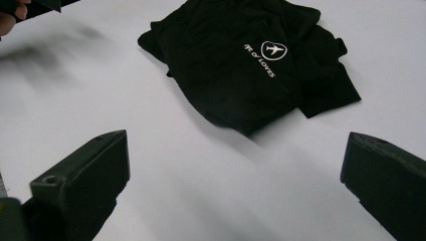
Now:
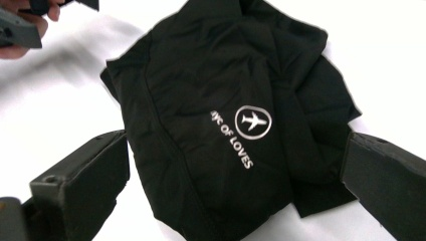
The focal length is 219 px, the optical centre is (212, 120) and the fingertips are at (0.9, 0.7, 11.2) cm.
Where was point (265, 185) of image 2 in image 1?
[284, 87]
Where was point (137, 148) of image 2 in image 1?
[184, 76]
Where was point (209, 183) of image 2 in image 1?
[244, 86]
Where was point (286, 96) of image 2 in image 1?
[294, 41]
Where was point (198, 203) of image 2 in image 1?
[238, 97]
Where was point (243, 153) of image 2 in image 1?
[268, 68]
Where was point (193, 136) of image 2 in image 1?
[230, 60]
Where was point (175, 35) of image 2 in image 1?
[209, 1]
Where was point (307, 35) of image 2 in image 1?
[306, 10]
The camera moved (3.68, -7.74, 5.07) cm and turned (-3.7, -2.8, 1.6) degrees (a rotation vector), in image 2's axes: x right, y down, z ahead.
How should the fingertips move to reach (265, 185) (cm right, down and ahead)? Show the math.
Same point in image 1: (284, 87)
Lens distortion: small
With the camera's turn undone = (284, 87) rotated by (3.7, 2.8, -1.6) degrees = (296, 69)
Parallax in y = 69 - 185 = -116 px
Pixels from centre = 69 - 120 = -51 px
Depth = (focal length * move down - pixels from centre * move ahead) / parallax = (219 * (-7.74) - (-51) * 5.07) / (-116) = (-1695.06 - (-258.57)) / (-116) = -1436.49 / (-116) = 12.4 cm
Right of the camera = (x - centre x) * depth / focal length = (265 - 212) * 12.4 / 219 = 3.0 cm
Down from the camera = (y - centre y) * depth / focal length = (185 - 120) * 12.4 / 219 = 3.7 cm
Offset = (right, down, depth) - fingertips = (3.0, 3.7, 12.4) - (0.9, 0.7, 11.2) = (2.1, 3.0, 1.2) cm
Is that point where the fingertips would close? no
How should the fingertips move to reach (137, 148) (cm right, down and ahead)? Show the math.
Same point in image 1: (184, 76)
Lens distortion: small
With the camera's turn undone = (184, 76) rotated by (3.7, 2.8, -1.6) degrees = (193, 62)
Parallax in y = 62 - 148 = -86 px
Pixels from centre = 62 - 120 = -58 px
Depth = (focal length * move down - pixels from centre * move ahead) / parallax = (219 * (-7.74) - (-58) * 5.07) / (-86) = (-1695.06 - (-294.06)) / (-86) = -1401 / (-86) = 16.3 cm
Right of the camera = (x - centre x) * depth / focal length = (137 - 212) * 16.3 / 219 = -5.6 cm
Down from the camera = (y - centre y) * depth / focal length = (148 - 120) * 16.3 / 219 = 2.1 cm
Offset = (right, down, depth) - fingertips = (-5.6, 2.1, 16.3) - (0.9, 0.7, 11.2) = (-6.5, 1.4, 5.1) cm
Is that point where the fingertips would close? no
